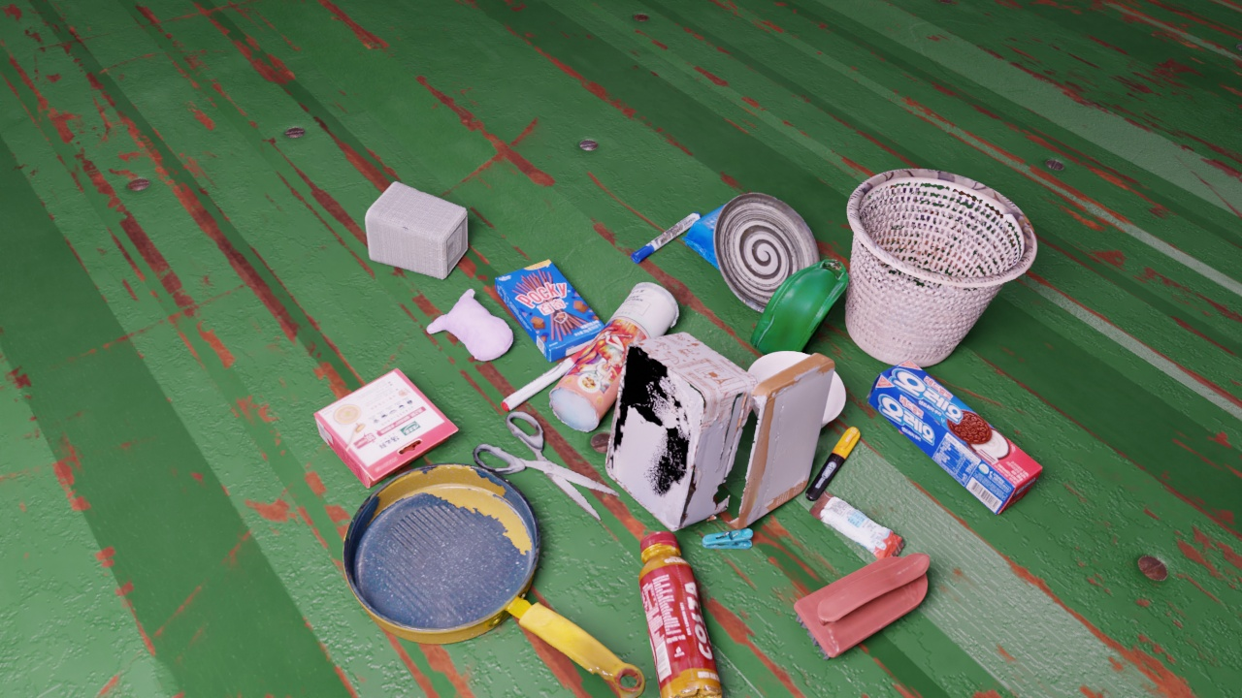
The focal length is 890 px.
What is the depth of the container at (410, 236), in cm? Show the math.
Edge pixels: (366, 214), (468, 249)
Real size across the view ≈ 14.9 cm
Apparent size = √((468 − 366)² + (249 − 214)²) = 108 px
Distance from the camera = focal length × real size ÷ apparent size = 890 × 14.9 ÷ 108 = 122.8 cm
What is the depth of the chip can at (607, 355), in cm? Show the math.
Edge pixels: (665, 288), (562, 422)
Real size across the view ≈ 21.1 cm
Apparent size = √((665 − 562)² + (422 − 288)²) = 169 px
Distance from the camera = focal length × real size ÷ apparent size = 890 × 21.1 ÷ 169 = 111.1 cm
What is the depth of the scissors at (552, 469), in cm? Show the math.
Edge pixels: (511, 412), (618, 495)
Real size across the view ≈ 15.5 cm
Apparent size = √((618 − 511)² + (495 − 412)²) = 135 px
Distance from the camera = focal length × real size ÷ apparent size = 890 × 15.5 ÷ 135 = 102.2 cm
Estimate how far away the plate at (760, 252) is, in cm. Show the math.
Edge pixels: (723, 206), (788, 277)
Real size across the view ≈ 13.4 cm
Apparent size = √((788 − 723)² + (277 − 206)²) = 96 px
Distance from the camera = focal length × real size ÷ apparent size = 890 × 13.4 ÷ 96 = 124.2 cm
